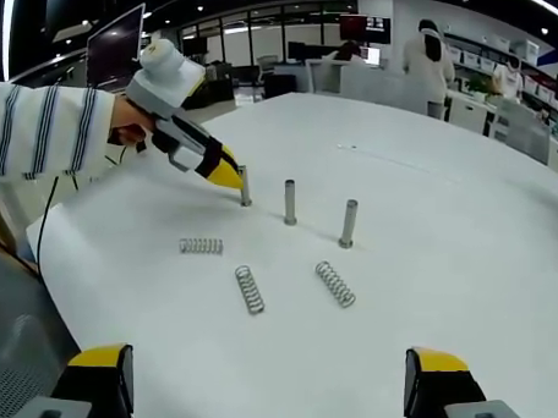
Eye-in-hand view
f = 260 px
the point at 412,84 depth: 41.9 in
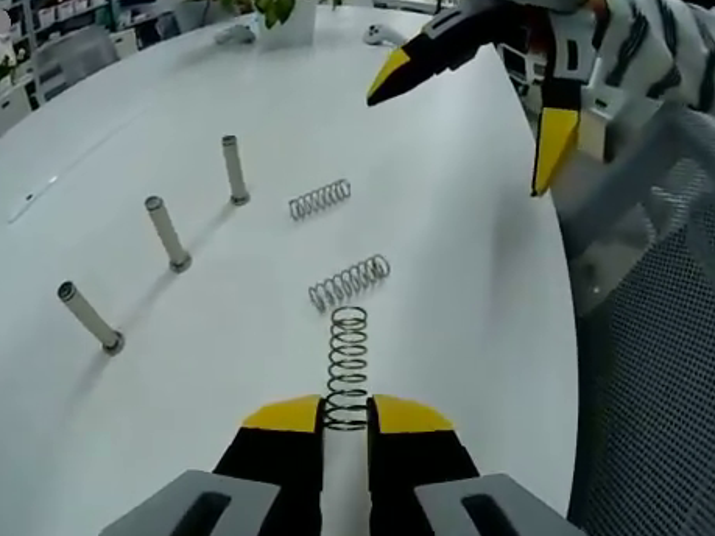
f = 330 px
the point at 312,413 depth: 3.7 in
